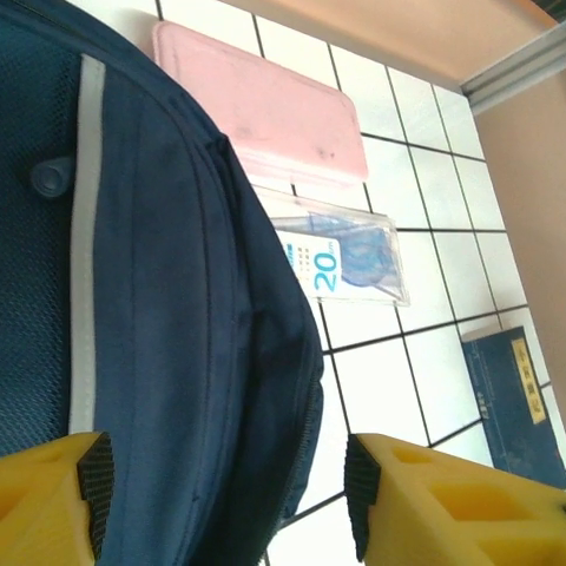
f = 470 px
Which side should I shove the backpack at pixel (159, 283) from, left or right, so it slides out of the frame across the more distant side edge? left
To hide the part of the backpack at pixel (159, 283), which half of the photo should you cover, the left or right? left
